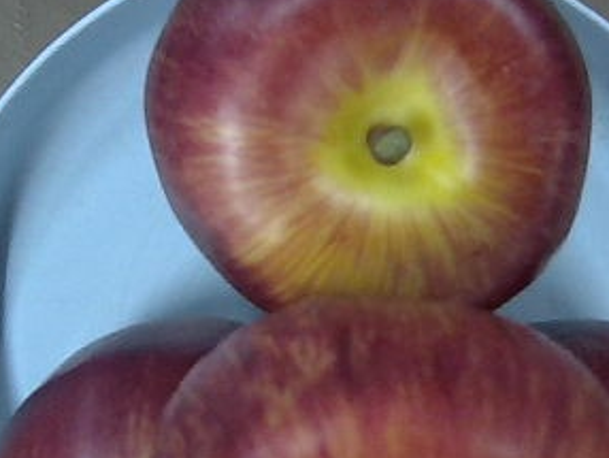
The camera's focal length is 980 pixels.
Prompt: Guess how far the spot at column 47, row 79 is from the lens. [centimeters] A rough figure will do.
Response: ~20 centimeters

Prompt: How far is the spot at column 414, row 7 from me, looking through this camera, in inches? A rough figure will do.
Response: ~6 inches

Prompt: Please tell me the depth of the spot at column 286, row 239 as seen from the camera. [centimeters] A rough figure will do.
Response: ~15 centimeters

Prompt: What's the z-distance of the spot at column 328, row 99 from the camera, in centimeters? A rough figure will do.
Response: ~15 centimeters

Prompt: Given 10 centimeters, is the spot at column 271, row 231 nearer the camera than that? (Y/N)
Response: N

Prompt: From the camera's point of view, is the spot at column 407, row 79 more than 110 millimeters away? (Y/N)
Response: Y

